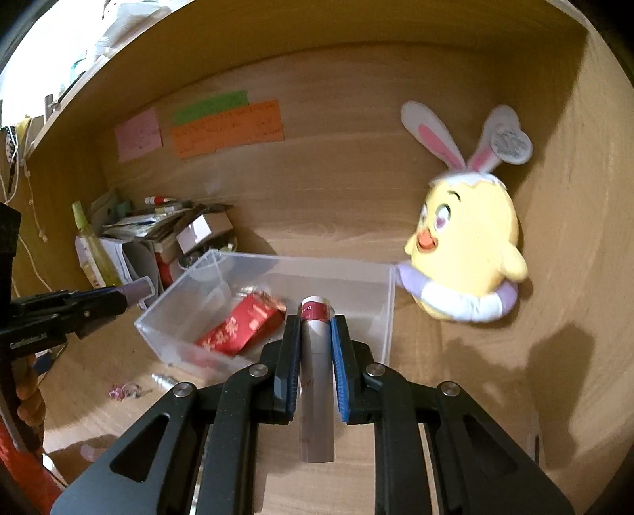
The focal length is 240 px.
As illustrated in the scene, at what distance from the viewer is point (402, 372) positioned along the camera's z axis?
22.7 cm

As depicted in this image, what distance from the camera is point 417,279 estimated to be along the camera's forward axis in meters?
0.236

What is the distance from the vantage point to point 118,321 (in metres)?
0.329

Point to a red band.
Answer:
(315, 311)

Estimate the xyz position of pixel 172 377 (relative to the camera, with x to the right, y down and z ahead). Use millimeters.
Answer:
(-170, 139, 241)

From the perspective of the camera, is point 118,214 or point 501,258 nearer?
point 501,258

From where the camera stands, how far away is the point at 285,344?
0.093 meters

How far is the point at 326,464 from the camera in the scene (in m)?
0.156

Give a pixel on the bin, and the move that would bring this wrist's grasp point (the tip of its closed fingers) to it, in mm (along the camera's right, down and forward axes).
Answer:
[277,259], offset (-44, -41, 174)

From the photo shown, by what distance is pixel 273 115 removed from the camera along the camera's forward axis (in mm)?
306

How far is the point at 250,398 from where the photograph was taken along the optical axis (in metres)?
0.064

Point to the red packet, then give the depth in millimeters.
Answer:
(242, 329), 281 millimeters

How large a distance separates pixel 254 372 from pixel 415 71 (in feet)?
1.199

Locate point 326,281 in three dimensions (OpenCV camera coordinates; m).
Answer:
(0.018, 0.022, 0.302)

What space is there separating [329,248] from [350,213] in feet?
0.235

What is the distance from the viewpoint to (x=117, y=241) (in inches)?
11.54

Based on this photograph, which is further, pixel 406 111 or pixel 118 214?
pixel 118 214

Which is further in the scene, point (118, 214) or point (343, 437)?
point (118, 214)

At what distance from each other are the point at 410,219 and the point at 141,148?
0.517 meters

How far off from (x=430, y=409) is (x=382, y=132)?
0.327 metres
